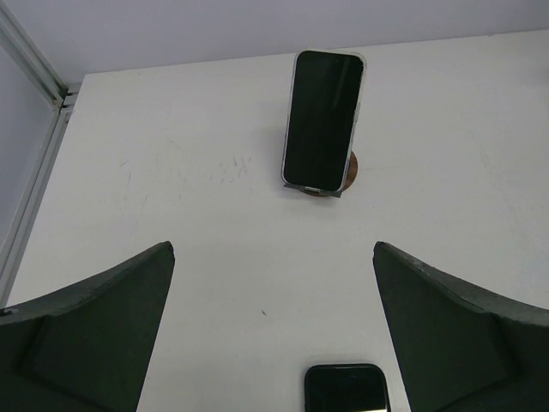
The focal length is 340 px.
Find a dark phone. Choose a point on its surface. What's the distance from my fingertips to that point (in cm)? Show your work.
Where the fingertips would meet: pixel (272, 250), depth ≈ 14.9 cm
Dark phone: pixel (336, 388), depth ≈ 30.6 cm
Forward = object depth - fingertip depth = 30.6 - 14.9 = 15.7 cm
Right of the fingertips ≈ 5.7 cm
Down from the fingertips ≈ 14.5 cm
Distance = sqrt(forward^2 + right^2 + down^2) = sqrt(15.7^2 + 5.7^2 + 14.5^2) = 22.1 cm
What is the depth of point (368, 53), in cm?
55.3
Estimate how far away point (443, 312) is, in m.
0.087
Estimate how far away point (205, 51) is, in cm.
55.8
